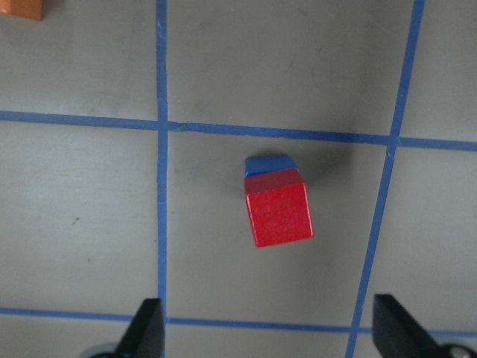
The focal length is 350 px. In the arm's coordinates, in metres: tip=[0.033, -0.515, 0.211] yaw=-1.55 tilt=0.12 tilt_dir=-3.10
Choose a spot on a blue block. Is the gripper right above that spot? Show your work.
Blue block: pixel (262, 164)
Where the gripper would land: (254, 215)
Gap right in the picture ≈ 0.012 m
Gap up in the picture ≈ 0.030 m
Picture right, in the arm's axes = (cos(yaw), sin(yaw)) = (cos(-1.55), sin(-1.55)) = (0.021, -1.000)
Picture up, in the arm's axes = (-sin(yaw), cos(yaw)) = (1.000, 0.021)
Move = gap right × picture right + gap up × picture up = 0.012 × (0.021, -1.000) + 0.030 × (1.000, 0.021) = (0.030, -0.011) m
Target = tip + move = (0.033, -0.515) + (0.030, -0.011) = (0.063, -0.526) m
Length of the move = √(0.030² + (-0.011)²) = 0.032 m
Lined up (within 0.02 m)? 0.032 ≥ 0.02, so no
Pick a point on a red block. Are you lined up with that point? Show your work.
Red block: pixel (276, 194)
Where the gripper would land: (254, 215)
Gap right in the picture ≈ 0.018 m
Gap up in the picture ≈ 0.018 m
Picture right, in the arm's axes = (cos(yaw), sin(yaw)) = (cos(-1.55), sin(-1.55)) = (0.021, -1.000)
Picture up, in the arm's axes = (-sin(yaw), cos(yaw)) = (1.000, 0.021)
Move = gap right × picture right + gap up × picture up = 0.018 × (0.021, -1.000) + 0.018 × (1.000, 0.021) = (0.018, -0.018) m
Target = tip + move = (0.033, -0.515) + (0.018, -0.018) = (0.051, -0.533) m
Length of the move = √(0.018² + (-0.018)²) = 0.025 m
Lined up (within 0.02 m)? 0.025 ≥ 0.02, so no
